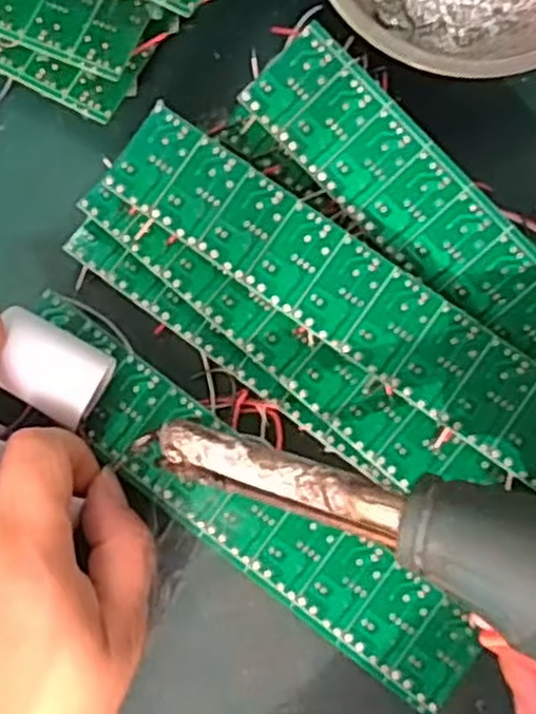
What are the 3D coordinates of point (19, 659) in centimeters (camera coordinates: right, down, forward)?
(-7.4, 9.0, 24.1)

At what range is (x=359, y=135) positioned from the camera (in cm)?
29.5

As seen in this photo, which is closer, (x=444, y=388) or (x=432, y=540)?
(x=432, y=540)

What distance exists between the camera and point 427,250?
299mm

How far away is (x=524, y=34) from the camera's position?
13.93 inches

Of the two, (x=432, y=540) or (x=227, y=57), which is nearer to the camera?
(x=432, y=540)

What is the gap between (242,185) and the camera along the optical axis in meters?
0.285

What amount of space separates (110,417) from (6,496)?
0.060 metres

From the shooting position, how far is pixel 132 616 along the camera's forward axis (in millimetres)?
267

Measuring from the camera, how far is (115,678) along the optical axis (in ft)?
0.845

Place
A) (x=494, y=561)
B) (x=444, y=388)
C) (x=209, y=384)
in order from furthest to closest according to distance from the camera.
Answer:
1. (x=209, y=384)
2. (x=444, y=388)
3. (x=494, y=561)

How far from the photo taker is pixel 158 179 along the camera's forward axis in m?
0.284

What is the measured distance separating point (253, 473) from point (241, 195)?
0.323ft

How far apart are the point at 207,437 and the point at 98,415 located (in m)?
0.058

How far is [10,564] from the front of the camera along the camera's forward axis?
243 millimetres

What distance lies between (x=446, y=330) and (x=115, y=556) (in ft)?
0.447

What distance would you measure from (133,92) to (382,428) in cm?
16.9

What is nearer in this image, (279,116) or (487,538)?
(487,538)

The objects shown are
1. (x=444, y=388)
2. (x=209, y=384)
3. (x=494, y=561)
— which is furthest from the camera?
(x=209, y=384)

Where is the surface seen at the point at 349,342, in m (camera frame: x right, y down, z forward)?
(0.028, -0.006, 0.286)

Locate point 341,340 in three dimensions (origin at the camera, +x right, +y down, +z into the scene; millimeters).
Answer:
(25, -6, 286)

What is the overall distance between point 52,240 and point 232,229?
0.284ft

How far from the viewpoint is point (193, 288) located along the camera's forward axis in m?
0.298
